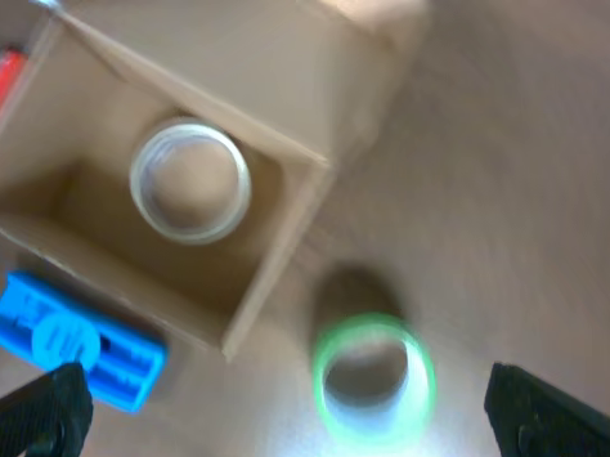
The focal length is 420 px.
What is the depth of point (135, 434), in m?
0.35
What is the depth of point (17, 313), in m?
0.34
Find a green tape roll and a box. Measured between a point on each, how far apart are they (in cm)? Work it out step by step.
Green tape roll: pixel (389, 424), depth ~ 32.4 cm
Box: pixel (265, 66), depth ~ 27.0 cm
Offset in the image plane ~ 27.4 cm
Depth offset = 32.4 - 27.0 = 5.4 cm
Distance = sqrt(offset in the image plane**2 + depth offset**2) = sqrt(27.4**2 + 5.4**2) = 27.9 cm
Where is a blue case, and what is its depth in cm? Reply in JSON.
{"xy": [43, 326], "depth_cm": 32.7}
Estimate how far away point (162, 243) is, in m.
0.35
